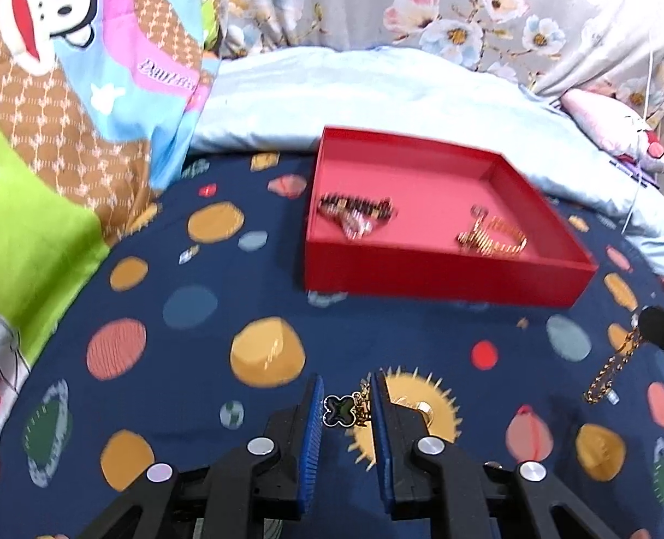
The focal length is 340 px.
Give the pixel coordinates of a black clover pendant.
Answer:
(340, 410)

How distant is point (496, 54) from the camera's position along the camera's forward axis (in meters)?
0.909

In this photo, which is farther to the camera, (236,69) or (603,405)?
(236,69)

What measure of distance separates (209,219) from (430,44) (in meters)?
1.075

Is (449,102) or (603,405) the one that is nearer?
(603,405)

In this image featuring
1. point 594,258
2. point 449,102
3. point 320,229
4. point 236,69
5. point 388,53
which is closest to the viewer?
point 320,229

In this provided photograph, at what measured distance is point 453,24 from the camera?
85.9 cm

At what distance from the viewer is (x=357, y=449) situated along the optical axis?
16.0cm

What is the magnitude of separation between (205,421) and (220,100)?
1.628 feet

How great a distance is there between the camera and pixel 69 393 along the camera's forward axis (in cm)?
15.9

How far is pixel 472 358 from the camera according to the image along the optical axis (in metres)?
0.209

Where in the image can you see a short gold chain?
(612, 364)

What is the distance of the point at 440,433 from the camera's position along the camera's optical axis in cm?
16.9

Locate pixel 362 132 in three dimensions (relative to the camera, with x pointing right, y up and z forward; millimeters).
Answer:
(36, 170, 391)

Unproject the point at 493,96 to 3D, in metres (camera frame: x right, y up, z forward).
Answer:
(0.489, 0.545, 0.852)

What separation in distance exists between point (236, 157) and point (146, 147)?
125mm

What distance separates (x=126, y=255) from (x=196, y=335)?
0.408 feet

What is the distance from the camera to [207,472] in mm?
62

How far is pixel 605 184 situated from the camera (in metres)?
0.476
